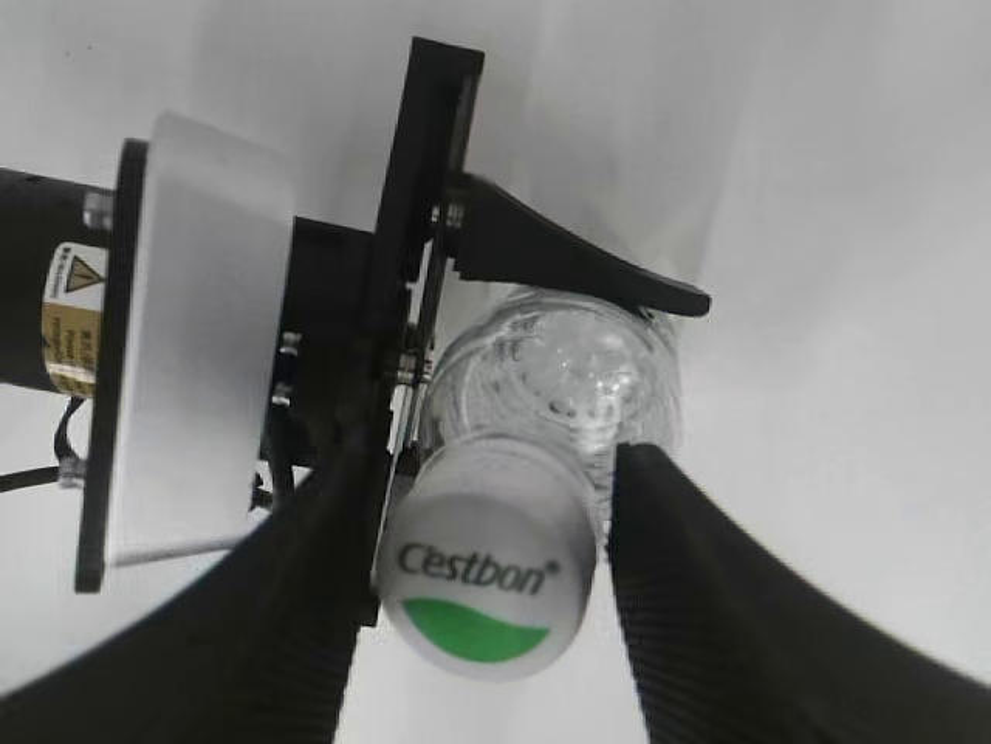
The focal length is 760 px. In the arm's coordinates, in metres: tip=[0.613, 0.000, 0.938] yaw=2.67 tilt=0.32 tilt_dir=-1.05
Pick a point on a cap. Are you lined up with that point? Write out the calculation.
Cap: at (485, 582)
Where the gripper would land: (492, 503)
Error right in the image ~ 0.002 m
Error up in the image ~ -0.004 m
Image right, in the arm's axes = (cos(yaw), sin(yaw)) = (cos(2.67), sin(2.67)) = (-0.891, 0.454)
Image up, in the arm's axes = (-sin(yaw), cos(yaw)) = (-0.454, -0.891)
Move = error right * image right + error up * image up = 0.002 * (-0.891, 0.454) + (-0.004) * (-0.454, -0.891) = (0.000, 0.004) m
Goal = tip + move = (0.613, 0.000) + (0.000, 0.004) = (0.613, 0.004) m
Distance to move = sqrt(0.000**2 + 0.004**2) = 0.004 m
Lined up (within 0.02 m)? 0.004 < 0.02, so yes
